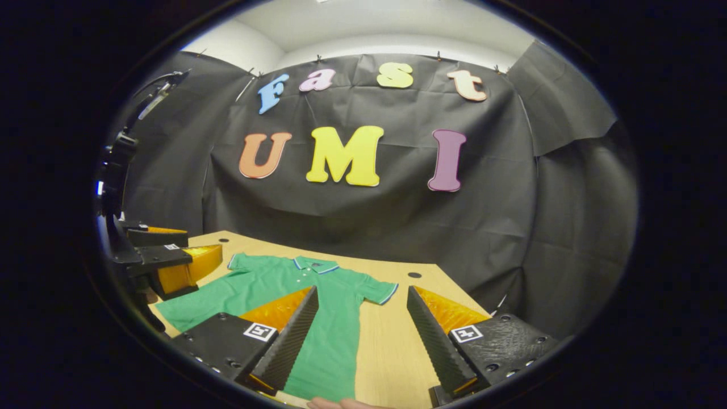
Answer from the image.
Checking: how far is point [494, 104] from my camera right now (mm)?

Approx. 612 mm.

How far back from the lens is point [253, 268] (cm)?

Approx. 49.4 cm.

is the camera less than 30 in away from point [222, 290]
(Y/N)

Y.

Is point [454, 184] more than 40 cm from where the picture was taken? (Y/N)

Y.

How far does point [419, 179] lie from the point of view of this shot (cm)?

Approx. 74.6 cm.

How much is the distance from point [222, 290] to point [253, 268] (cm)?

Approx. 17.3 cm.

